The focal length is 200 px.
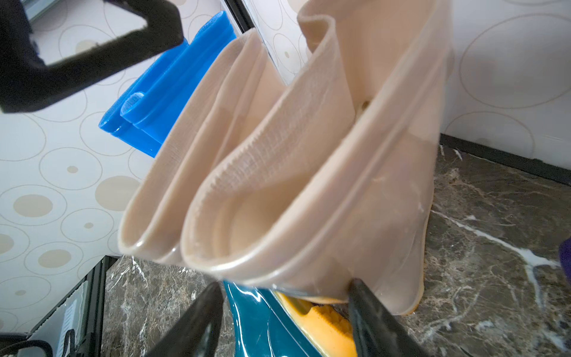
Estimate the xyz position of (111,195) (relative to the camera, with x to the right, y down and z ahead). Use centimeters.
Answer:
(-47.5, 4.6, 54.8)

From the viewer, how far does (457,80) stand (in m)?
0.279

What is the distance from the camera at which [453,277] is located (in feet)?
0.756

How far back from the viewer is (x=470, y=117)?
0.981ft

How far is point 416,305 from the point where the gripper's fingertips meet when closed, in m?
0.218

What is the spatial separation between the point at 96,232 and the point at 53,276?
0.496 ft

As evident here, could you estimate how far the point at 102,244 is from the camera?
0.586m

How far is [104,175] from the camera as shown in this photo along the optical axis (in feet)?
1.707

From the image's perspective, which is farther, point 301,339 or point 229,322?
point 229,322

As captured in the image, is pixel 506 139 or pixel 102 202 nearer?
pixel 506 139

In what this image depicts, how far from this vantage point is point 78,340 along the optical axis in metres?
0.444

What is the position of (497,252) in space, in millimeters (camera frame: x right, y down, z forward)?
(240, 79, 224)

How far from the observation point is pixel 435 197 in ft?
0.923

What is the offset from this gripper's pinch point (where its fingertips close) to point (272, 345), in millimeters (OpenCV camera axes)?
(-14, 125, 128)

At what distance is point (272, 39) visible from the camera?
53.5 centimetres

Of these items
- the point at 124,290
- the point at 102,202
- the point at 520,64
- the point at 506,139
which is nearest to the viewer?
the point at 520,64

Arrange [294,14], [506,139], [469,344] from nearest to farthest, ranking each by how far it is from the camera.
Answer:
1. [469,344]
2. [506,139]
3. [294,14]

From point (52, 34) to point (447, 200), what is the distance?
73.5cm

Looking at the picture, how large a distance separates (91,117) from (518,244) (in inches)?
30.38

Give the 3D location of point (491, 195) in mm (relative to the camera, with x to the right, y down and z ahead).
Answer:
(265, 22, 254)

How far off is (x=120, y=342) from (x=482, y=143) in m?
0.740

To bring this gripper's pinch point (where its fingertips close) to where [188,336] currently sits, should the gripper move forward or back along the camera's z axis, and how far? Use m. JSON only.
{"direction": "back", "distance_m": 0.031}

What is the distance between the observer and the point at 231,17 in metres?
0.535

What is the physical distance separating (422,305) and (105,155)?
69.8cm

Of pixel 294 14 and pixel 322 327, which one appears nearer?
pixel 322 327

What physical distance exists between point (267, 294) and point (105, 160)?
53.9 centimetres

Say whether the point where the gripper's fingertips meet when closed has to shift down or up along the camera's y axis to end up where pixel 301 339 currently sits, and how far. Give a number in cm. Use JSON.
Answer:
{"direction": "down", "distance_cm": 11.2}
